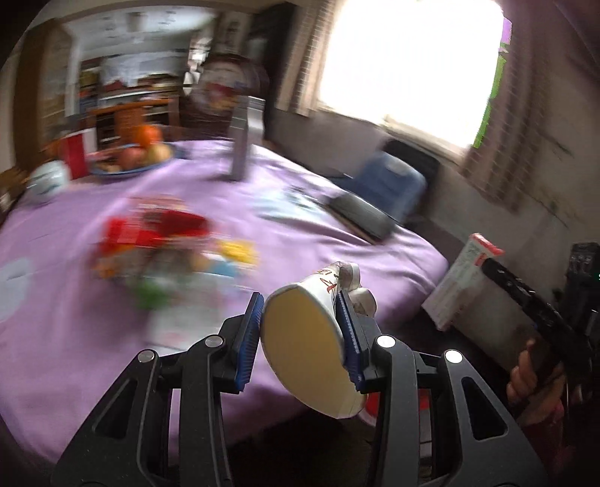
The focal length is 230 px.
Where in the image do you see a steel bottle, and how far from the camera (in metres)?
[244, 146], 0.492 metres

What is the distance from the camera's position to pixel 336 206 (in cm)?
46.8

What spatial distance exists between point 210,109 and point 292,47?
55.35 inches

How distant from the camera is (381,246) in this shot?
1.236ft

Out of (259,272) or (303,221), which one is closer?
(259,272)

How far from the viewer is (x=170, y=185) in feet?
1.503

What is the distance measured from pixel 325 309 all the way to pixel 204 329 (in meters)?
0.168

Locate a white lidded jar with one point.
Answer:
(47, 180)

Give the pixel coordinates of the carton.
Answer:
[463, 287]

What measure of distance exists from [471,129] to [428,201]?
441 millimetres

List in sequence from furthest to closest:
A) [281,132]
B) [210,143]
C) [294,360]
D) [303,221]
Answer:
[281,132] > [210,143] > [303,221] > [294,360]

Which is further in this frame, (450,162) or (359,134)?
(359,134)

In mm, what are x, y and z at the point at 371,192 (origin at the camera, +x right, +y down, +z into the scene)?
(371, -251, 1156)

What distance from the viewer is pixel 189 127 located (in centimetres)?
60.9

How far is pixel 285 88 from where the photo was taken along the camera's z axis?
1337 mm

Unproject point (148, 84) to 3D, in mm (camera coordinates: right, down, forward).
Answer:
(-2890, -2958, 2910)

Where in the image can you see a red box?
(77, 154)

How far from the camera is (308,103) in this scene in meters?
1.372

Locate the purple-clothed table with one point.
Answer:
[319,240]

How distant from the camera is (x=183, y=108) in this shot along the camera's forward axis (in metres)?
0.564

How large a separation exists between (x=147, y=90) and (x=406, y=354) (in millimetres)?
5051

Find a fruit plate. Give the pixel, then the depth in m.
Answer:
(131, 157), 0.469 m

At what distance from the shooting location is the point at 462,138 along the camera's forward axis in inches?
30.96
